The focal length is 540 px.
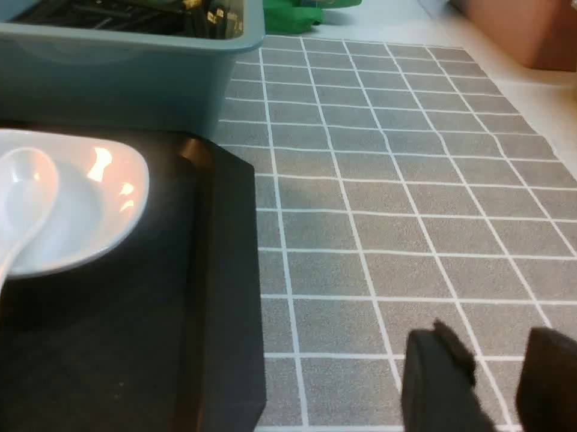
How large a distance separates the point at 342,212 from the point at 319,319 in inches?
4.11

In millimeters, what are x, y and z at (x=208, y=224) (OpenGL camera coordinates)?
(-46, -5, -312)

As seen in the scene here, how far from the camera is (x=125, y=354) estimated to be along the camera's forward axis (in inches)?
10.50

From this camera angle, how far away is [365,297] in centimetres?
32.2

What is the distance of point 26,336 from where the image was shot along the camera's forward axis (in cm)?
26.9

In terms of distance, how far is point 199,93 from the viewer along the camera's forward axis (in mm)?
392

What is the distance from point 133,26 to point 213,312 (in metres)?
0.33

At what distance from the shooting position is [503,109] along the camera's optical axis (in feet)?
1.82

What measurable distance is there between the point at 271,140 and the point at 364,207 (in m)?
0.11

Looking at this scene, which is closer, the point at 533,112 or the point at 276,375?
the point at 276,375

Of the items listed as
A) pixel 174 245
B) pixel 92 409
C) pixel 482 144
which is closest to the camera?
pixel 92 409

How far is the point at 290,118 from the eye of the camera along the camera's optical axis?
1.613 feet

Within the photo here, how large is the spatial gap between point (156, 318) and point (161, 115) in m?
0.18

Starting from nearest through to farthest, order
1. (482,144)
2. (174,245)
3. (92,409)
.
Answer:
(92,409) → (174,245) → (482,144)

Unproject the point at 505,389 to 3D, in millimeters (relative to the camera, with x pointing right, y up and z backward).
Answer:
(111, -89, -279)

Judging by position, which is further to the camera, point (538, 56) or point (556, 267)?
point (538, 56)

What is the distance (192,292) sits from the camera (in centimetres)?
29.6

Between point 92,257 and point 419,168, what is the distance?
0.28m

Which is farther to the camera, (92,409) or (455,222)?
(455,222)

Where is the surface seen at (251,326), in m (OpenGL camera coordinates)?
(-0.017, -0.051, -0.251)

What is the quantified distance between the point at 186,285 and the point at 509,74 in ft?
1.62

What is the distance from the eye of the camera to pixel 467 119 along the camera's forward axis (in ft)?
1.73

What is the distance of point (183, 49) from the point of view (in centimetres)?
35.2
